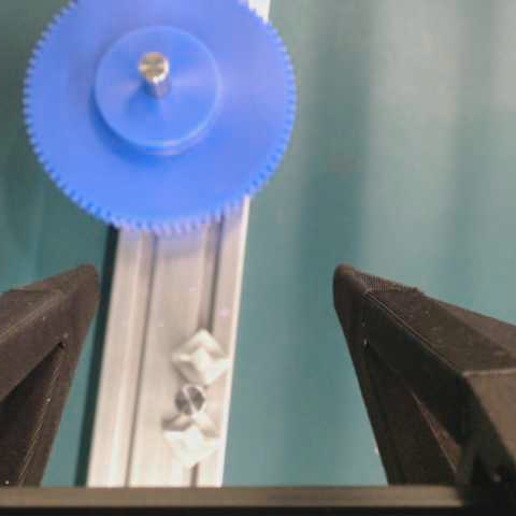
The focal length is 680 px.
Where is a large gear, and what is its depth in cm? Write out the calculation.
Location: (165, 163)
Endpoints: (26, 116), (295, 116)
Apparent size = 295 - 26 = 269 px
True size ≈ 12.5 cm
Distance = focal length · true size / apparent size = 680 · 12.5 / 269 = 31.6 cm
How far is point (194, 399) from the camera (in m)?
0.313
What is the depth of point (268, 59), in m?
0.323
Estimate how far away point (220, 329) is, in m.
0.323
